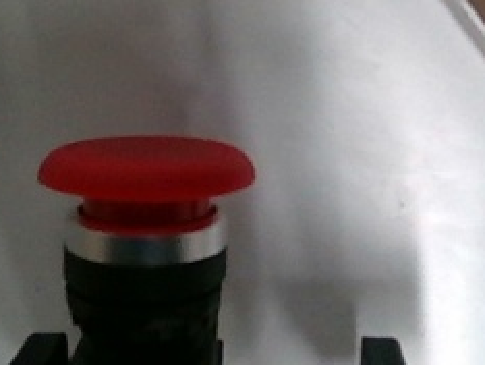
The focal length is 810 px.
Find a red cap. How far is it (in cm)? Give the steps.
Location: (154, 185)
Endpoints: (42, 184), (249, 184)
Size in pixels = 249 - 42 = 207 px
True size ~ 3.8 cm
Depth = focal length * true size / size in pixels = 810 * 3.8 / 207 = 14.9 cm
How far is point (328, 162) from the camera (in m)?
0.180
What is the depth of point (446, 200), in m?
0.181
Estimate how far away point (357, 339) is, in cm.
18.2
